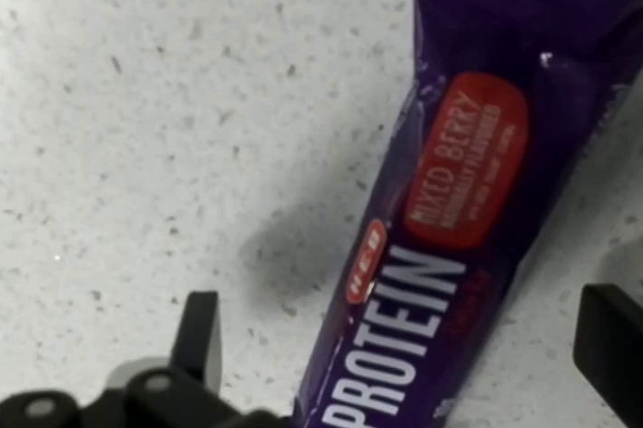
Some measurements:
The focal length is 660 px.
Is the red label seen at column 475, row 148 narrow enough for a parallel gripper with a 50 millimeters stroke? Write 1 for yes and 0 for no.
1
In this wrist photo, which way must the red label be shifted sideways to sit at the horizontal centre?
Left
